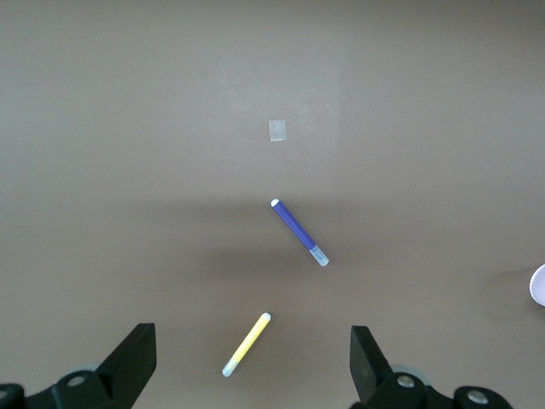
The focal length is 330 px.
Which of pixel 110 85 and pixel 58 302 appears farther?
pixel 58 302

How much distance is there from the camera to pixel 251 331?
0.55 meters

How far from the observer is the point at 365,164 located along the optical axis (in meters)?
0.51

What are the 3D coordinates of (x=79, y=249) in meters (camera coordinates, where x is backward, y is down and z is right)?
(-0.526, 0.066, -0.314)

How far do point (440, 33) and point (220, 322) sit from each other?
56.0 cm

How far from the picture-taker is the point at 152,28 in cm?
46.7

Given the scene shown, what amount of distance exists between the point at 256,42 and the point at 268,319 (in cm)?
42.9

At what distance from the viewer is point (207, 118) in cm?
49.1

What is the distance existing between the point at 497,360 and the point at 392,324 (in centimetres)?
20.4

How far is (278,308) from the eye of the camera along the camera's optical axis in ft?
1.80

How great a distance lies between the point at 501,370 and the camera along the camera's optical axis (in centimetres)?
57.6

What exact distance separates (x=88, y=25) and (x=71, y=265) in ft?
1.20

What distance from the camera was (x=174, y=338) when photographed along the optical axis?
55.6cm

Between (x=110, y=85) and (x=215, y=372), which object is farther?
(x=215, y=372)

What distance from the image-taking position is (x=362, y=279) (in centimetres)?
54.1

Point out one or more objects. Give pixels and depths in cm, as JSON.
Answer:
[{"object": "yellow pen", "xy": [246, 343], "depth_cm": 55.1}, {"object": "purple pen", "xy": [300, 232], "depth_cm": 51.8}]

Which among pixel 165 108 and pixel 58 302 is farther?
pixel 58 302

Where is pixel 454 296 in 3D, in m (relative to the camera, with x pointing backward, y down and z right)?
(-0.549, 0.147, 0.300)
